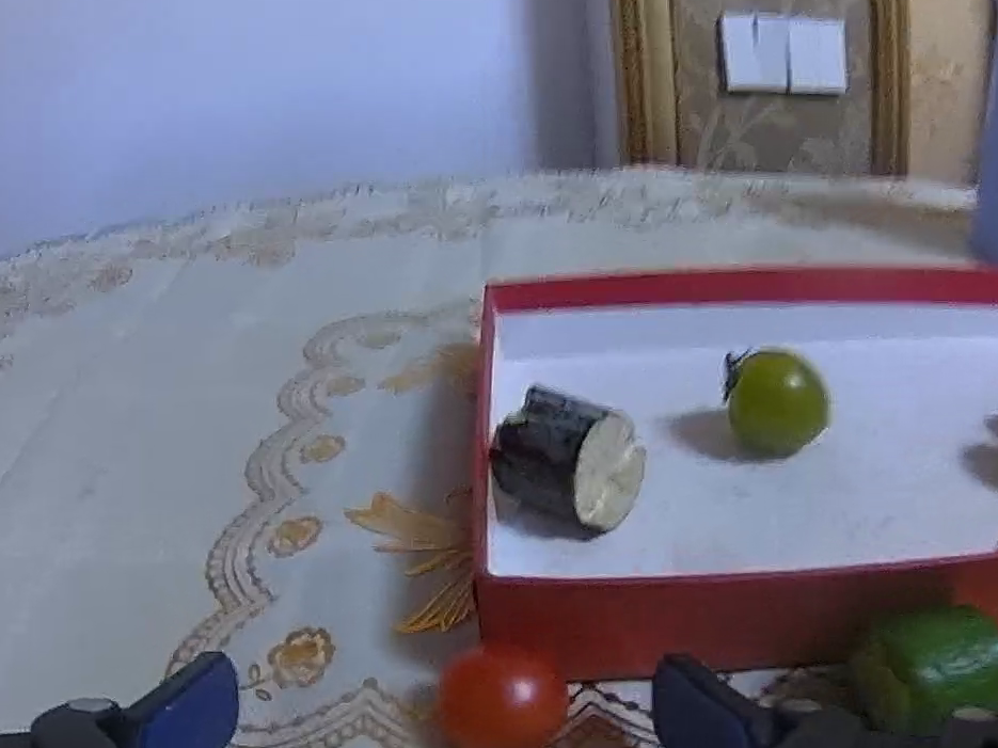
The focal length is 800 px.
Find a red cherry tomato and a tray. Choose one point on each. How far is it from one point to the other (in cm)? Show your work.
Red cherry tomato: pixel (501, 700), depth ≈ 16.0 cm
Tray: pixel (684, 613), depth ≈ 16.7 cm
Difference in the image plane ≈ 4.4 cm
Depth difference = 16.7 - 16.0 = 0.7 cm
Distance = √(difference in the image plane² + depth difference²) = √(4.4² + 0.7²) = 4.5 cm
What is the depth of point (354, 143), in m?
0.89
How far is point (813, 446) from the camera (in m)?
0.25
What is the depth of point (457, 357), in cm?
34.3
